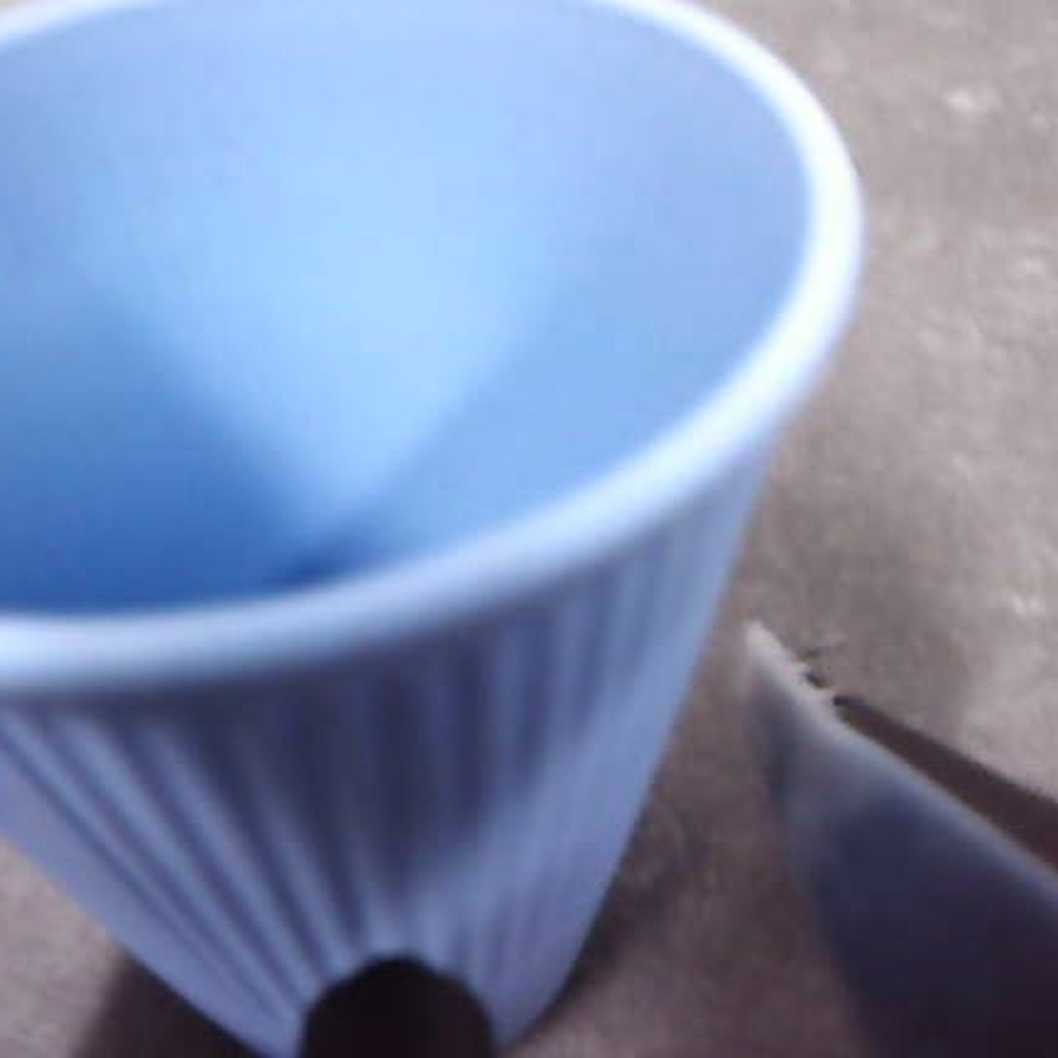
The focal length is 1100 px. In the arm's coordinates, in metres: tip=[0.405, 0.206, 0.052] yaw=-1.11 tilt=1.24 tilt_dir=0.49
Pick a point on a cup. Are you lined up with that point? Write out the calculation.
Cup: at (263, 371)
Going straight down, the gripper lands at: (393, 832)
Offset right in the picture: about -0.012 m
Offset up in the picture: about 0.023 m
Picture right, in the arm's axes = (cos(yaw), sin(yaw)) = (cos(-1.11), sin(-1.11)) = (0.445, -0.896)
Picture up, in the arm's axes = (-sin(yaw), cos(yaw)) = (0.896, 0.445)
Move = offset right * picture right + offset up * picture up = -0.012 * (0.445, -0.896) + 0.023 * (0.896, 0.445) = (0.015, 0.021) m
New position = tip + move = (0.405, 0.206) + (0.015, 0.021) = (0.420, 0.227) m
Length of the move = sqrt(0.015^2 + 0.021^2) = 0.026 m
Lined up (within 0.02 m)? 0.026 >= 0.02, so no
